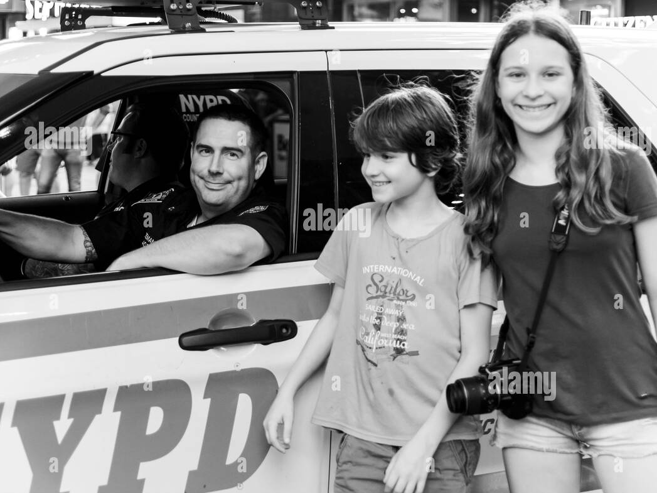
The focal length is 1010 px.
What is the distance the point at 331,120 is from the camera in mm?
2802

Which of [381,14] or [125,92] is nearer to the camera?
[125,92]

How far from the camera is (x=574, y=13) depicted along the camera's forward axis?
15.5 metres

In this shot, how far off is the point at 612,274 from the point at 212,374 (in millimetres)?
1014

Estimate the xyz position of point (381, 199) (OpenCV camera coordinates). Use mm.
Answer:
(130, -116, 2484)

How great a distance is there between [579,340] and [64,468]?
1255mm

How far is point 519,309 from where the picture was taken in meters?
2.42

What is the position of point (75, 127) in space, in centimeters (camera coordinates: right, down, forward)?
(-92, -43, 370)

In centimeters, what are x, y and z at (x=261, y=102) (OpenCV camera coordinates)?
(-33, -70, 493)

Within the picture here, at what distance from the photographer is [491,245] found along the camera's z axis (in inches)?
95.8

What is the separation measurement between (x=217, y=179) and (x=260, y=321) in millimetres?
525

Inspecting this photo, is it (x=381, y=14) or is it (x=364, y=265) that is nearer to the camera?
(x=364, y=265)

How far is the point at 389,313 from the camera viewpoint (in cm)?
251

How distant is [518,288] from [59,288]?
1.12 meters

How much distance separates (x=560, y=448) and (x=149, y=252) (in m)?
1.16

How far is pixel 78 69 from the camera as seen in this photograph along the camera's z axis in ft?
8.48

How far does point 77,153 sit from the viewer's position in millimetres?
9547

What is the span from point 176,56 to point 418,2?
54.5 ft

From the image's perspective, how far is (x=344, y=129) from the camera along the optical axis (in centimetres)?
281

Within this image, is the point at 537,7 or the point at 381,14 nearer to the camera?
the point at 537,7

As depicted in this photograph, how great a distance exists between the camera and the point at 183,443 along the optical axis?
8.33 ft
